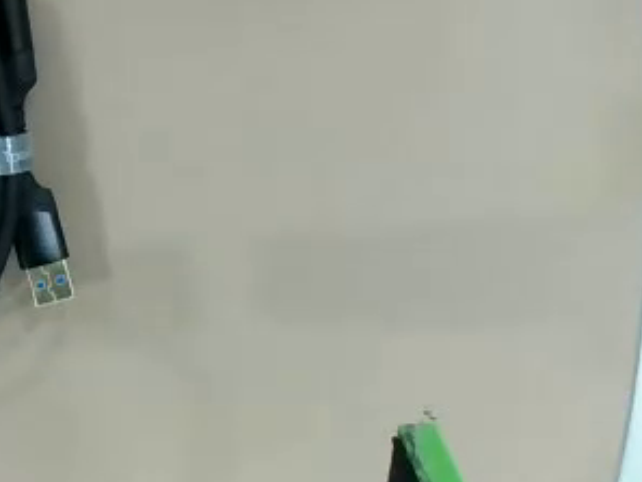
Which of the surface at <74, 11> or the surface at <597, 251> is the shorter distance from the camera? the surface at <74, 11>
depth from camera for the surface at <431, 215>
Use centimetres. A rough figure will do. about 25 centimeters
How far into the scene is the surface at <517, 377>, counting from the camera, in centimetres? A rough figure will do. about 27 centimeters
What's the z-distance of the surface at <340, 5> from the camera, in centimetres? A rough figure will do. about 23 centimeters
How far into the scene is the surface at <260, 238>, counting from the camera, in centimetres? A rough figure will do. about 24 centimeters
Depth of the surface at <316, 176> from the viewer, in centimetres? A rough figure will do. about 24 centimeters
